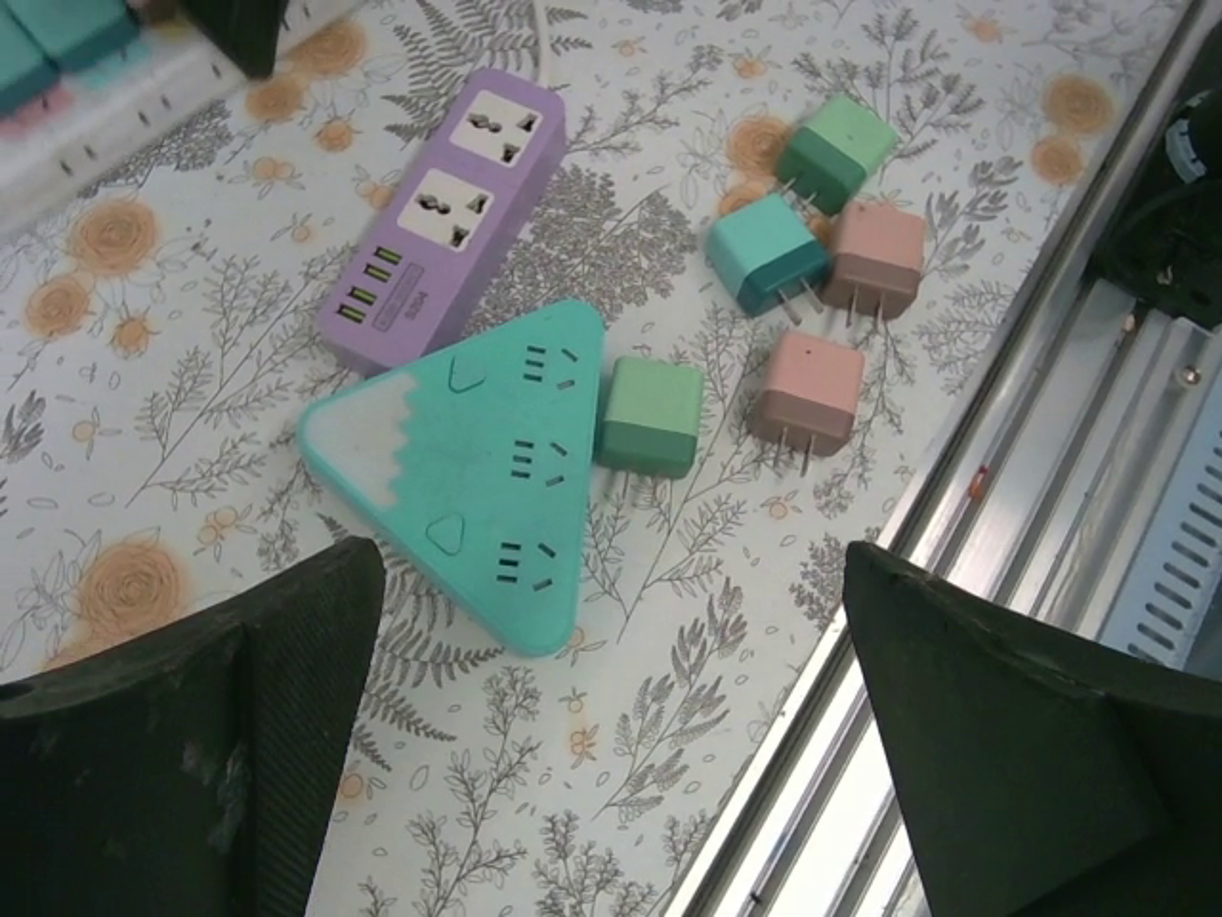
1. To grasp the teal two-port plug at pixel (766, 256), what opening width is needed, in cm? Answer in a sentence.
My estimate is 4.6 cm.
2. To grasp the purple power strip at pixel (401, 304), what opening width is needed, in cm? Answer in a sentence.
My estimate is 5.5 cm.
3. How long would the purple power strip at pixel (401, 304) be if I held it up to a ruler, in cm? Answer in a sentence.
It comes to about 16.2 cm.
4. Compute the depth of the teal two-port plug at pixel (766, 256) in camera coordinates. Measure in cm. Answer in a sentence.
It's about 34.4 cm away.
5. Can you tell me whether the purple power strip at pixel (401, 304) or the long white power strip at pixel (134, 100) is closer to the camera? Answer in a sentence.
The purple power strip is the nearer one.
